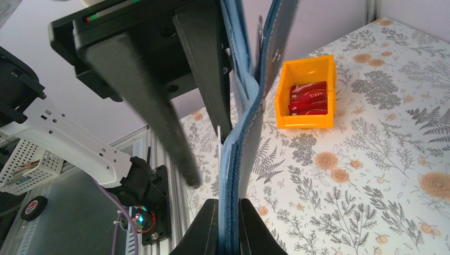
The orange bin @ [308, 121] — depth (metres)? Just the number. 0.493
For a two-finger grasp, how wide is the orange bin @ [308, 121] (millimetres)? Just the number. 124
